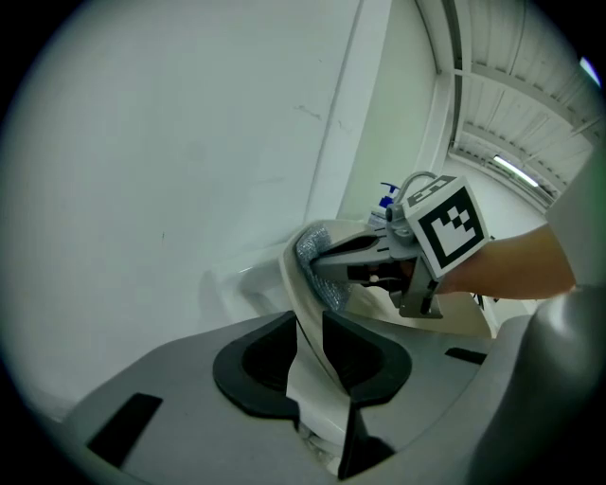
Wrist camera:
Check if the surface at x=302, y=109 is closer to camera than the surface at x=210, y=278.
yes

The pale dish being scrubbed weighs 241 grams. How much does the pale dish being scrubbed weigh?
241 grams

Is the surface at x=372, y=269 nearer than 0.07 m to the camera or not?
no

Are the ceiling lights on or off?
On

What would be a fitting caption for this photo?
A hand-held gripper presses a mesh-like scrubber against a pale plate or basin beside a white wall.

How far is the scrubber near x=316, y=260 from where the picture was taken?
roughly 0.184 m

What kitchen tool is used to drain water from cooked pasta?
A colander

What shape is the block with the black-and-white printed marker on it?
A cube

